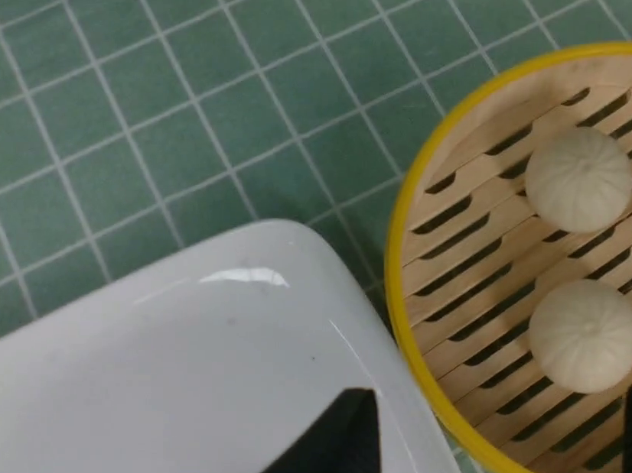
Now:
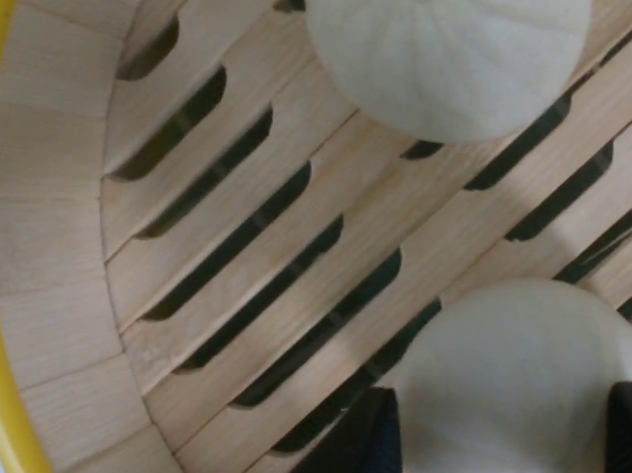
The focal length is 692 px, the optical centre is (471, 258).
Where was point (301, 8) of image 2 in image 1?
[505, 176]
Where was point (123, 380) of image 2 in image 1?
[411, 314]
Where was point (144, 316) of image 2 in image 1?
[415, 293]
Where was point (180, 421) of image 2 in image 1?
[424, 343]
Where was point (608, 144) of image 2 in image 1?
[628, 248]
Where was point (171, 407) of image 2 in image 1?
[421, 336]
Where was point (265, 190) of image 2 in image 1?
[479, 246]
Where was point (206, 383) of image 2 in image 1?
[438, 328]
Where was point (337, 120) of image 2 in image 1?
[514, 222]
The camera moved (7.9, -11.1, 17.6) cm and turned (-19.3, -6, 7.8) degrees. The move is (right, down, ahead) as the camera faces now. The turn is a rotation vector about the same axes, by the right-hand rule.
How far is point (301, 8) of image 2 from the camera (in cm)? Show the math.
Same point in image 1: (505, 176)
Lens distortion: small
Without the rotation = (505, 176) rotated by (19.3, 6, -7.8) degrees = (556, -92)
Disparity in x = 556 − 301 = 255 px
Pixels from centre = 556 − 471 = 85 px
Depth = (focal length × move right − pixels from centre × move ahead) / disparity = (692 × 7.9 − 85 × 17.6) / 255 = (5466.8 − 1496) / 255 = 3970.8 / 255 = 15.6 cm
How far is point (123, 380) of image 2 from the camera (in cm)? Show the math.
Same point in image 1: (411, 314)
Lens distortion: small
Without the rotation = (411, 314) rotated by (19.3, 6, -7.8) degrees = (475, 80)
Disparity in x = 475 − 123 = 352 px
Pixels from centre = 475 − 471 = 4 px
Depth = (focal length × move right − pixels from centre × move ahead) / disparity = (692 × 7.9 − 4 × 17.6) / 352 = (5466.8 − 70.4) / 352 = 5396.4 / 352 = 15.3 cm
